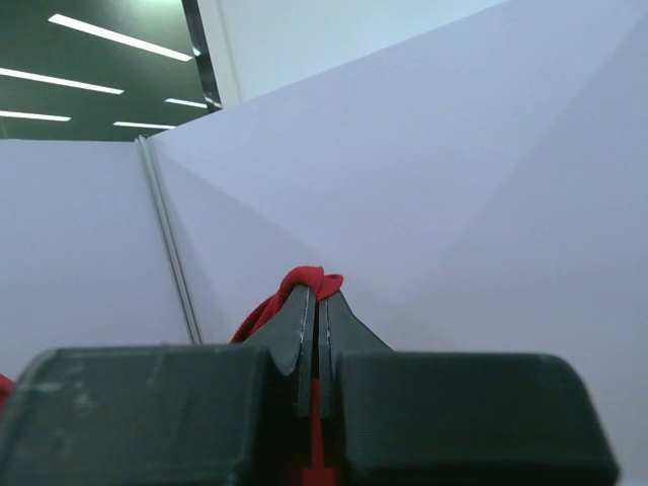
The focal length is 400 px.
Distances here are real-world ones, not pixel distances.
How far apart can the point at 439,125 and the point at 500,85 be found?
0.124m

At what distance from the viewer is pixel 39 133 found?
2.456m

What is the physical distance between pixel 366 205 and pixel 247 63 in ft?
2.618

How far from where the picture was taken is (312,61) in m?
1.237

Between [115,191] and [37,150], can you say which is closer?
[37,150]

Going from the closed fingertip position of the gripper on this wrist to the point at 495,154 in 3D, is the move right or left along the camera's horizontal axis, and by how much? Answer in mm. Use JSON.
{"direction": "right", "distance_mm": 322}

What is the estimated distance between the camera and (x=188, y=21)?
286.5 cm

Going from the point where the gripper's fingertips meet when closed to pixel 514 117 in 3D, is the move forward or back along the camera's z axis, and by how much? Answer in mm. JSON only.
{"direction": "forward", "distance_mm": 565}

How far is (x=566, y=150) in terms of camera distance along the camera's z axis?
2.259ft

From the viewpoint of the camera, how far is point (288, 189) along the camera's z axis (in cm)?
95.2

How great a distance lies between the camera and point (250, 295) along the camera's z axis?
41.97 inches

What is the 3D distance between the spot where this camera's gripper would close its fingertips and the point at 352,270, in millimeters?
774

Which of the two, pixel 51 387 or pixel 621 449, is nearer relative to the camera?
pixel 51 387

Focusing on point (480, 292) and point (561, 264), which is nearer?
point (561, 264)

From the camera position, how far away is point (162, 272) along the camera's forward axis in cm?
112.6

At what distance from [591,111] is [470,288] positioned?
379mm

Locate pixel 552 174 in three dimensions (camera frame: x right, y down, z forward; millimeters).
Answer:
(407, -122, 706)

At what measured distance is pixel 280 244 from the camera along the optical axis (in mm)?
991

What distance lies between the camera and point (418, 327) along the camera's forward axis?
0.875 meters

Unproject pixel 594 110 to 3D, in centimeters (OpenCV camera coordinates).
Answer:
(45.4, -22.2, 66.1)

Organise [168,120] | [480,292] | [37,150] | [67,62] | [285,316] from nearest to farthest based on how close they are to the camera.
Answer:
[285,316] < [480,292] < [37,150] < [67,62] < [168,120]

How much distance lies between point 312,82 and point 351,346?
34.36 inches

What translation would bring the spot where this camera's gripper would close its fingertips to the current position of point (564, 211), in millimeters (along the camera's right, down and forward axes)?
(433, -75, 559)

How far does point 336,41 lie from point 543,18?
0.657m

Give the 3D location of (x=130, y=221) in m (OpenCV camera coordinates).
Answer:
(-0.525, -0.057, 1.060)

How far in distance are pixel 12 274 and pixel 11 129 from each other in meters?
2.093

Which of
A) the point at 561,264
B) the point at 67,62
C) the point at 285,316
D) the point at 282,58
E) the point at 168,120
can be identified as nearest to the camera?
the point at 285,316
